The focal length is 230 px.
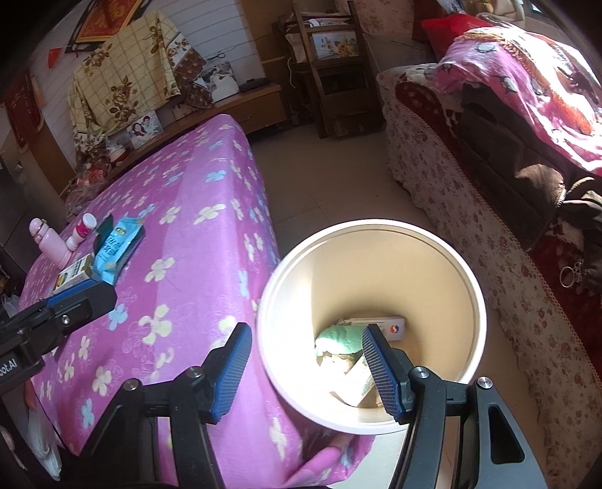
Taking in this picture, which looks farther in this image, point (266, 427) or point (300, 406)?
point (300, 406)

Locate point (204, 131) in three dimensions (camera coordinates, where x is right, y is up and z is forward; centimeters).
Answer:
(-30.4, 40.4, 56.5)

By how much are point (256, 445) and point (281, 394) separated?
0.082m

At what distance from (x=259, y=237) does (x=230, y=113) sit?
3.944ft

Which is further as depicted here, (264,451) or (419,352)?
(419,352)

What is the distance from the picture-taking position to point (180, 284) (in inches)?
8.11

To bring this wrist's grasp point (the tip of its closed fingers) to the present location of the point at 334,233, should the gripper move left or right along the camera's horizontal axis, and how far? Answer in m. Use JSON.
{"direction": "right", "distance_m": 0.040}

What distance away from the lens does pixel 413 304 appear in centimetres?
37.7

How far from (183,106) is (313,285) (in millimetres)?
1676

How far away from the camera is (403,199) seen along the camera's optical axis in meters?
0.826

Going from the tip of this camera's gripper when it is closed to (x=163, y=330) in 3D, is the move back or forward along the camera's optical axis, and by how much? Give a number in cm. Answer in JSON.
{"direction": "forward", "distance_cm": 4.9}

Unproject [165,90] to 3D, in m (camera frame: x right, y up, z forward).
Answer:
(-0.854, 1.075, 0.915)

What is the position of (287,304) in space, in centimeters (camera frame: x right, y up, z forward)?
(-2.4, -5.4, 31.3)

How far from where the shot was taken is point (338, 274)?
14.47 inches

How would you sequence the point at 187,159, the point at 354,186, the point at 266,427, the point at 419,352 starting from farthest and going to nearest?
the point at 354,186, the point at 187,159, the point at 419,352, the point at 266,427

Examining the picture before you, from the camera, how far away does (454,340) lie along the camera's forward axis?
0.791 feet

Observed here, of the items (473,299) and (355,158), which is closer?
(473,299)

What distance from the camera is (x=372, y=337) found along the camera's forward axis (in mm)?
102

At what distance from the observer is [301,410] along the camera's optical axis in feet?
0.616

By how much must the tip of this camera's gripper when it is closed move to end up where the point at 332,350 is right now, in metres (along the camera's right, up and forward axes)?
(0.049, -0.117, 0.266)

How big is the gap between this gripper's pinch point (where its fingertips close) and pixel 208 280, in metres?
0.118

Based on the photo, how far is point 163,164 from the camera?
483 mm

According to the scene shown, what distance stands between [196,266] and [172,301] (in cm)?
4.4

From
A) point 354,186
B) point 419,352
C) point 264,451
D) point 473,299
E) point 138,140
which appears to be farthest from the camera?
point 138,140

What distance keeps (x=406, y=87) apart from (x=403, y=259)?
0.476 metres

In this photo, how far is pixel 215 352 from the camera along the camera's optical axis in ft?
0.295

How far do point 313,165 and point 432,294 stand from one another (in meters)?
0.990
